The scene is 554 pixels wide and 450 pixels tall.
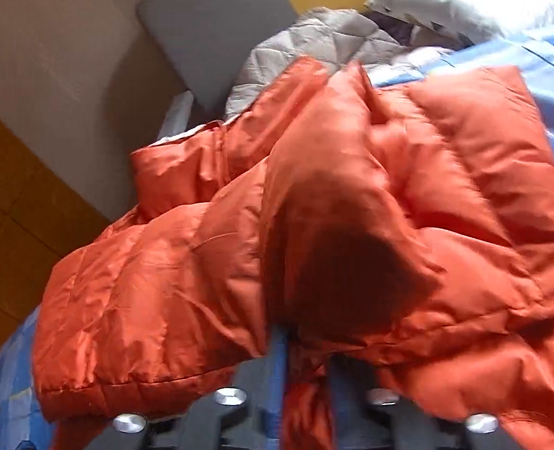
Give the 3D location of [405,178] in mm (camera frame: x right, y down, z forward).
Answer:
(71, -27, 172)

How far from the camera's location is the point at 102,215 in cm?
152.0

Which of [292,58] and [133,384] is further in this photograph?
[292,58]

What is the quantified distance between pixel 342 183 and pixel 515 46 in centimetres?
36.5

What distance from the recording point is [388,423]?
0.063 m

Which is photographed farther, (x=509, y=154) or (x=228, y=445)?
(x=509, y=154)

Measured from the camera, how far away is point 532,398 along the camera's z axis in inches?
3.18

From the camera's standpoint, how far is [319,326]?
10.4cm

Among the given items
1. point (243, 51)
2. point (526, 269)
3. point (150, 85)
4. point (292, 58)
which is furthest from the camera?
point (150, 85)

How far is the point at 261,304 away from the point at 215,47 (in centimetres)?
87.1

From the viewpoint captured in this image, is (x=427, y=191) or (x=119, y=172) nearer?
(x=427, y=191)

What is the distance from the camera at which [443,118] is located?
0.177 metres

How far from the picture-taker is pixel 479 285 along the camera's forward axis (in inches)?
4.72

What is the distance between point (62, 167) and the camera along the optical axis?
134.2 cm

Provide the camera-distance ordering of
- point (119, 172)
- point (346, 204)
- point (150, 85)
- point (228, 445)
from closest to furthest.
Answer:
1. point (228, 445)
2. point (346, 204)
3. point (150, 85)
4. point (119, 172)

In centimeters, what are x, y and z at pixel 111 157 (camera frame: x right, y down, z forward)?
(-76.3, -32.1, 134.6)

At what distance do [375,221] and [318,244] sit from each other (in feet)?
0.061

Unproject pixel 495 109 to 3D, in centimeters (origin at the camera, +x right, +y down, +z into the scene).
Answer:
(12.9, -7.4, 15.6)

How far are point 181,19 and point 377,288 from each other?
94.0 cm

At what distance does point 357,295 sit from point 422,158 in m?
0.116

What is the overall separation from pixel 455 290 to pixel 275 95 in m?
0.241

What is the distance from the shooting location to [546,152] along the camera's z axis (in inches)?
5.27

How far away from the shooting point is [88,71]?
1059mm
